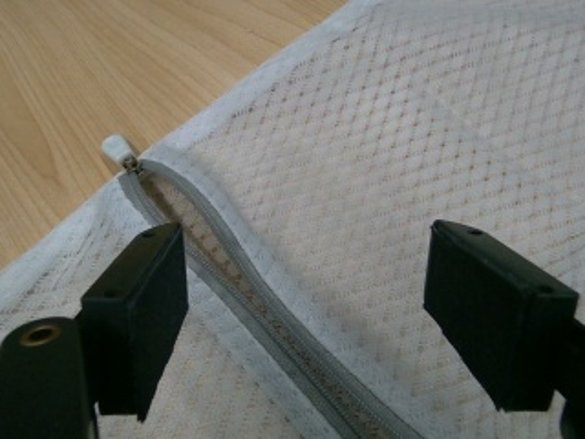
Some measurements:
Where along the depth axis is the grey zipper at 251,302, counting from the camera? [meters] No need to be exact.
0.13
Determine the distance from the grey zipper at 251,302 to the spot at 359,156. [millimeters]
72
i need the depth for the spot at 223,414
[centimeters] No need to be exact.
12
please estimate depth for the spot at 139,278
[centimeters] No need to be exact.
7
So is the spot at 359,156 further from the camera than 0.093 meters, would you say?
Yes
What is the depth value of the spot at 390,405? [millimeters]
120
